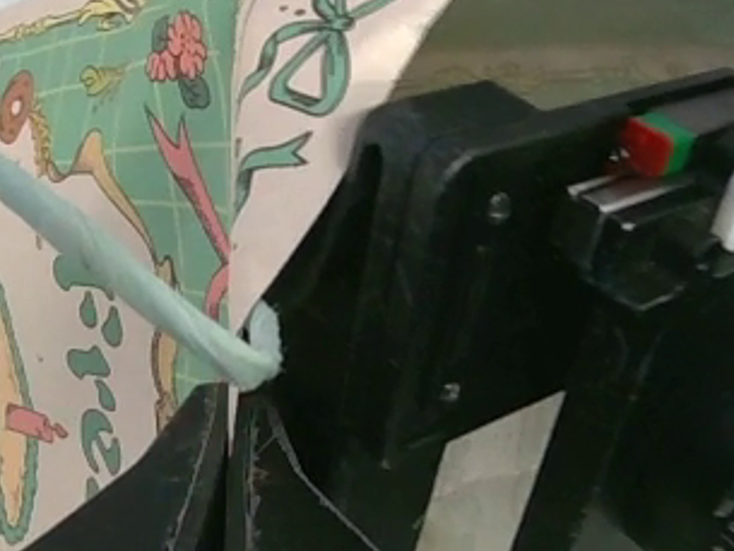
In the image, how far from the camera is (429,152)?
112 mm

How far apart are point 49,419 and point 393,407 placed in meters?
0.100

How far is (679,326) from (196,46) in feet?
0.278

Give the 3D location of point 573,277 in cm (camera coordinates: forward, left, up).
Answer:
(13.8, -2.9, 0.0)

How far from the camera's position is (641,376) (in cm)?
13.1

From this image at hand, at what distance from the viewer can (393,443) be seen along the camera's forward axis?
134 mm

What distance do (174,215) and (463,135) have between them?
5.9 centimetres

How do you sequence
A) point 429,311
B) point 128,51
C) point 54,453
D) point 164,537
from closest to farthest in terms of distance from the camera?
point 164,537 → point 429,311 → point 128,51 → point 54,453

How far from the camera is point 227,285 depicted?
5.45 inches

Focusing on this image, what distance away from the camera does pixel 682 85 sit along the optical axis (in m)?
0.130

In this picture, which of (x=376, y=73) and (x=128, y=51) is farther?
(x=128, y=51)

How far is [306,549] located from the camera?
8.3 cm

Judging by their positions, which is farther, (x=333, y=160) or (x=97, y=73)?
(x=97, y=73)

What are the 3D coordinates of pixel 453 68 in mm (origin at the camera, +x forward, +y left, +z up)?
(134, -12, 29)

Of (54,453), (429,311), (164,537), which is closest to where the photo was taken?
(164,537)

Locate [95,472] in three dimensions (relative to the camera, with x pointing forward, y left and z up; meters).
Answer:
(0.182, 0.054, -0.039)

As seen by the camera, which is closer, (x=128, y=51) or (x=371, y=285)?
(x=371, y=285)

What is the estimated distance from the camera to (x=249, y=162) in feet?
0.435

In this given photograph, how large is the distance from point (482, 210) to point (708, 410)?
4.5 cm

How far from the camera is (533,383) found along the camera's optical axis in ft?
0.482

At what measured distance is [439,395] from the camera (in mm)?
134

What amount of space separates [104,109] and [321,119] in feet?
0.227

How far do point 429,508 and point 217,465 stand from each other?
59 millimetres
